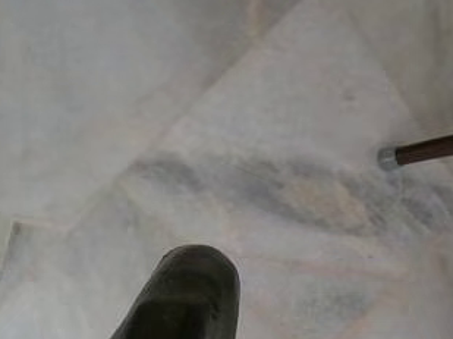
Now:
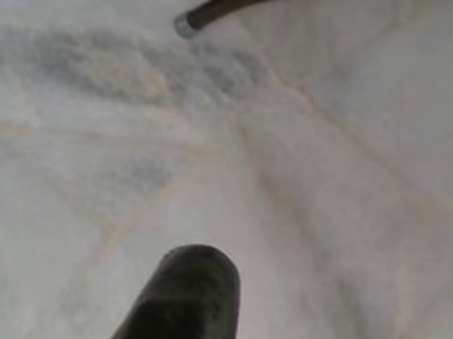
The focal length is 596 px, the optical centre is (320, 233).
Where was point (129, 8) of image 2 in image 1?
[329, 137]
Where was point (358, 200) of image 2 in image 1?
out of view
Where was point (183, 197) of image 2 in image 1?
[384, 328]
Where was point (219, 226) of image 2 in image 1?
out of view
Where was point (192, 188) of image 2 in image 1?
[393, 319]
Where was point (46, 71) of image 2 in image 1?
[249, 197]
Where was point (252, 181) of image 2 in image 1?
[451, 314]
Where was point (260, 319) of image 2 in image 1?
out of view
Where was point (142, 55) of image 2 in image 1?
[342, 184]
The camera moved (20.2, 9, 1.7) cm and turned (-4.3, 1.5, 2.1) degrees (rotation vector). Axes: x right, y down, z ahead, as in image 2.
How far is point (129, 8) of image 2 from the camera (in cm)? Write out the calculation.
In image 1: (329, 137)
Lens distortion: small
With the camera's turn undone = (329, 137) rotated by (4.3, -1.5, -2.1) degrees = (309, 90)
Parallax in x = 309 − 129 = 180 px
Pixels from centre = 309 − 320 = -11 px
Depth = (focal length × move right − pixels from centre × move ahead) / parallax = (596 × 20.2 − (-11) × 1.7) / 180 = (12039.2 − (-18.7)) / 180 = 12057.9 / 180 = 67.0 cm
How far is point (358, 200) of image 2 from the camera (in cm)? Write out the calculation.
In image 1: out of view, so can't triangulate
Estimated depth ≈ 64.5 cm
